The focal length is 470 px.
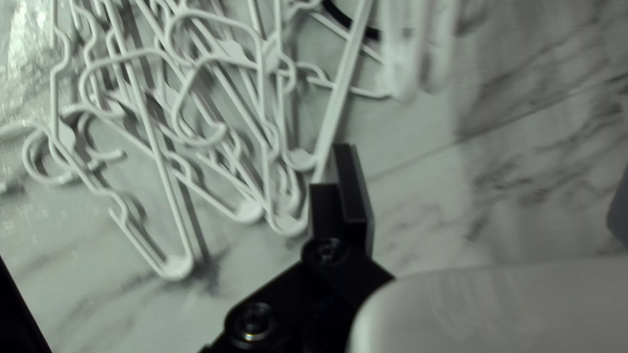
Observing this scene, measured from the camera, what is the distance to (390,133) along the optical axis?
0.50m

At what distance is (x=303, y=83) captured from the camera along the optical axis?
481 mm

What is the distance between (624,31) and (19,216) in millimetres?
660

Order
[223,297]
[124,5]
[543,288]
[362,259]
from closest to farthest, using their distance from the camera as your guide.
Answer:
1. [543,288]
2. [362,259]
3. [124,5]
4. [223,297]

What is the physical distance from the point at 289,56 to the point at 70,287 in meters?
0.32

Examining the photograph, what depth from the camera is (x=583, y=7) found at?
526 mm

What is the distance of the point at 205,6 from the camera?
452 millimetres

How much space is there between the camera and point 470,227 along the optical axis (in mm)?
535

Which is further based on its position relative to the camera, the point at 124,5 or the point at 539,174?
the point at 539,174

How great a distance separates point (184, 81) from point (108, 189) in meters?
0.13

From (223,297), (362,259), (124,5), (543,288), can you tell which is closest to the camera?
(543,288)

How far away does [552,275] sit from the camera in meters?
0.08

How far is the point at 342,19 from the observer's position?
476mm

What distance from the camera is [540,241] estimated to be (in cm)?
55.4

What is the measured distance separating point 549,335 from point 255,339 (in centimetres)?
4.9

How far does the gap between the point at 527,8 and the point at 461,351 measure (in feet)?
1.75

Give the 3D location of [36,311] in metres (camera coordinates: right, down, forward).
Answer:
(-0.273, 0.133, 0.456)

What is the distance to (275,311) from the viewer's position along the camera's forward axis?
9.5 cm

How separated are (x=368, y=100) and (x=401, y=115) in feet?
0.13

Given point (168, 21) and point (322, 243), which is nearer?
point (322, 243)

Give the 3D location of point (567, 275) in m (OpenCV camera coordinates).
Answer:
(0.040, 0.016, 0.078)

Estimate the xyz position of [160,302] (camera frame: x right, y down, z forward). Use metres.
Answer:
(-0.157, 0.129, 0.481)

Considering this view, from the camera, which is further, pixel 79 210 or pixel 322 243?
pixel 79 210
